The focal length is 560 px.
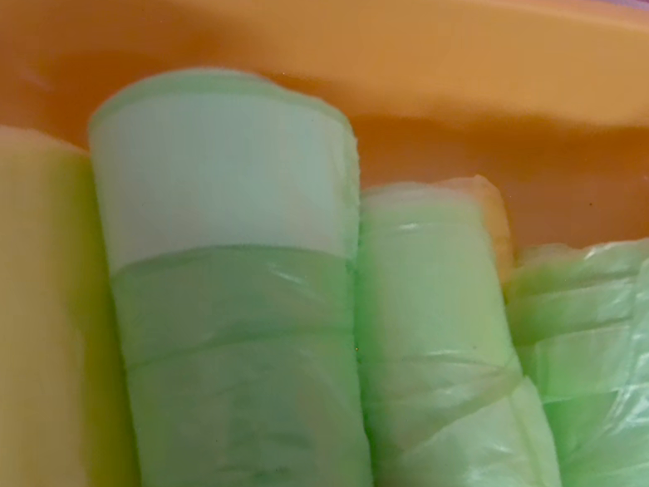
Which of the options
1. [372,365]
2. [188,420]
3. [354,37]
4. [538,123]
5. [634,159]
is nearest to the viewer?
[188,420]

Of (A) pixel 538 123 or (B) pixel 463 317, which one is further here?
(A) pixel 538 123

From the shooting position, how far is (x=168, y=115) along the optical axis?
94mm

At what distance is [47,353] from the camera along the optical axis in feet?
0.30

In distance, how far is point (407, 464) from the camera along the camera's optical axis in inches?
3.93

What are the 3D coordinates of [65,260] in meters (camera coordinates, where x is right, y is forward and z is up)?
(-0.045, 0.099, -0.003)

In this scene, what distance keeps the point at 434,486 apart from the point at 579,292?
60 millimetres

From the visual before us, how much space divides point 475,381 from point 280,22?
10.4cm

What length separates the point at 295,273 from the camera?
9.2cm

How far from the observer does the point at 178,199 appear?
0.09 metres

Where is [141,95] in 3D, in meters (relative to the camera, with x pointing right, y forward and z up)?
(-0.030, 0.097, 0.022)

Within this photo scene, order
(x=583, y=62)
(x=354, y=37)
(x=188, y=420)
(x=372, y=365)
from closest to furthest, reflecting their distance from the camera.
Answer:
(x=188, y=420) → (x=372, y=365) → (x=354, y=37) → (x=583, y=62)

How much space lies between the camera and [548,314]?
13.3 cm

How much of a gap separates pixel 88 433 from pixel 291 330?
1.49 inches

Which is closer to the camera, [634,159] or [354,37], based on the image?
[354,37]

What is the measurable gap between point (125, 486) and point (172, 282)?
0.03 m

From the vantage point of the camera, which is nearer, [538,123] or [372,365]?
[372,365]

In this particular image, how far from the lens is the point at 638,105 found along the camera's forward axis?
219 millimetres

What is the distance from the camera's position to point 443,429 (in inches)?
4.01

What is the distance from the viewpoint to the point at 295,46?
0.17m

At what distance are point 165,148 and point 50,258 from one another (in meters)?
0.03

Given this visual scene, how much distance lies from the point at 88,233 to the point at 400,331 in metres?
0.06

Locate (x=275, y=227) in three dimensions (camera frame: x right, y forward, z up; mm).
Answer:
(-8, 93, 2)
